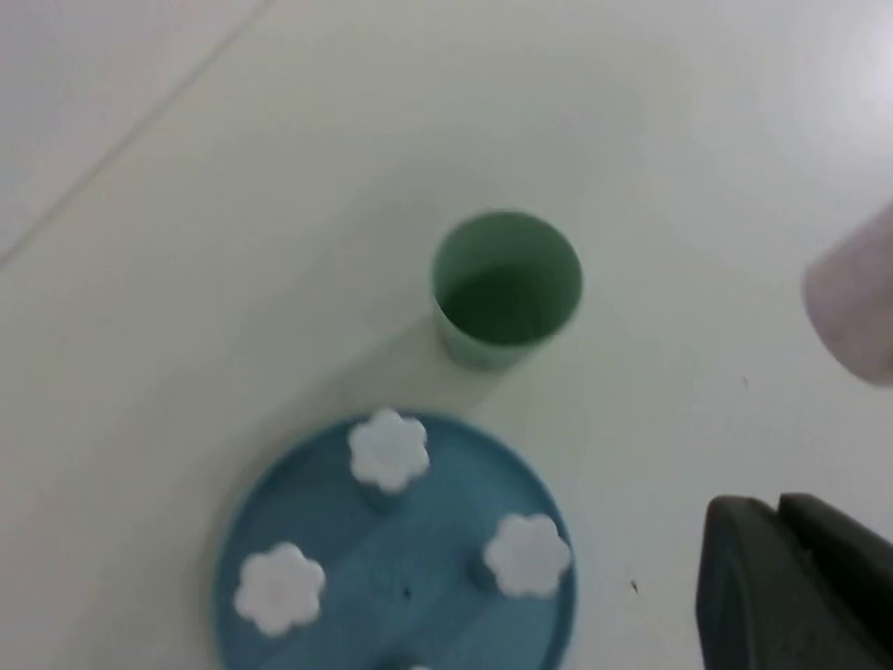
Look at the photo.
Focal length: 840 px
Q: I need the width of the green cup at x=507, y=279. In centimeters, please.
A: Roughly 8.0 cm.
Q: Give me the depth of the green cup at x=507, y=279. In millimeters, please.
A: Roughly 483 mm.
